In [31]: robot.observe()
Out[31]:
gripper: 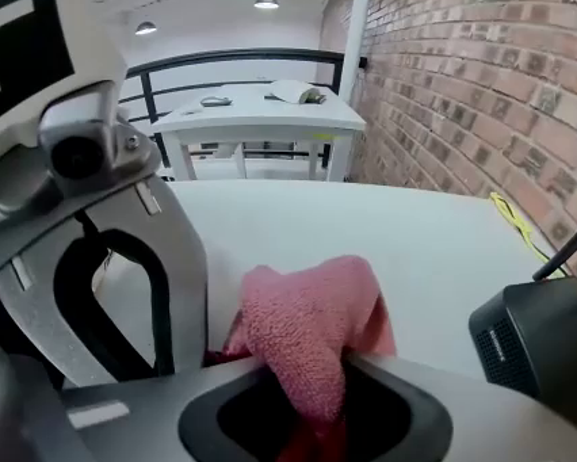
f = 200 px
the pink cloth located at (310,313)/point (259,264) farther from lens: point (259,264)
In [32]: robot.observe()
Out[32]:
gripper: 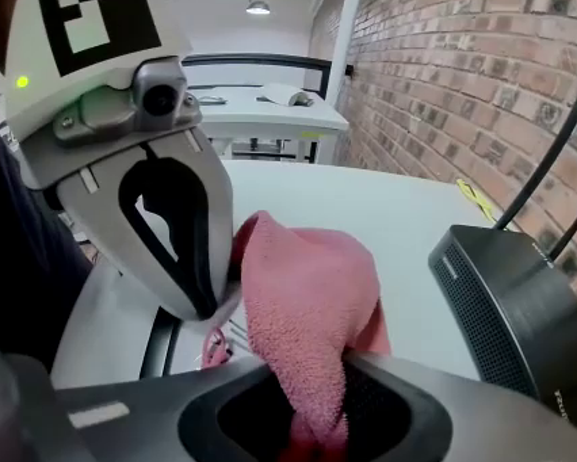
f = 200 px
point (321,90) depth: 133 centimetres
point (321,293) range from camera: 10 centimetres
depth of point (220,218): 13 centimetres
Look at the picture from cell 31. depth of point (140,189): 8 centimetres
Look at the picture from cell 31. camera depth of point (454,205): 24 centimetres
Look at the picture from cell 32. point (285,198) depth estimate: 24 centimetres
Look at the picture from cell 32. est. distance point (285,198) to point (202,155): 13 centimetres
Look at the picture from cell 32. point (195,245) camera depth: 12 centimetres
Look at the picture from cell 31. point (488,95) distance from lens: 30 centimetres
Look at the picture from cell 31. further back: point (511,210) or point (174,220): point (511,210)
